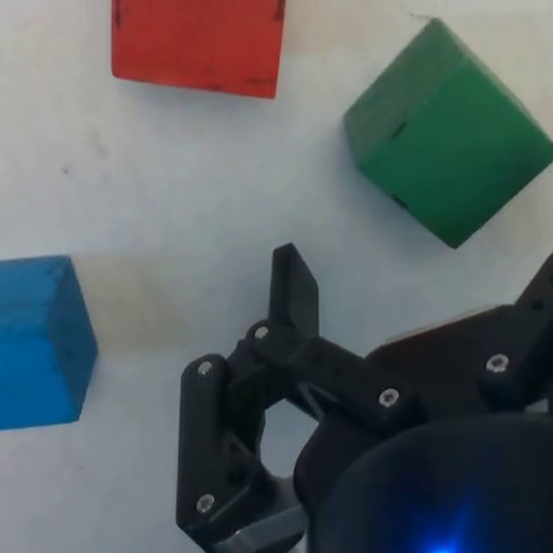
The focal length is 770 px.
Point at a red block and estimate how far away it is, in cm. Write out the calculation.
Location: (204, 41)
Opposite edges: (112, 45), (280, 45)
Apparent size = 280 - 112 = 168 px
Real size ≈ 4.9 cm
Depth = focal length * real size / apparent size = 770 * 4.9 / 168 = 22.5 cm
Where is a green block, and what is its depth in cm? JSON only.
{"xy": [438, 133], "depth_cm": 25.2}
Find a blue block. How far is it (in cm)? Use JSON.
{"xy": [3, 337], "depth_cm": 28.2}
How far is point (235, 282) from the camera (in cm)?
33.6
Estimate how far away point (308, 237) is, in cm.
32.6
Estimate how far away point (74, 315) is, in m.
0.32
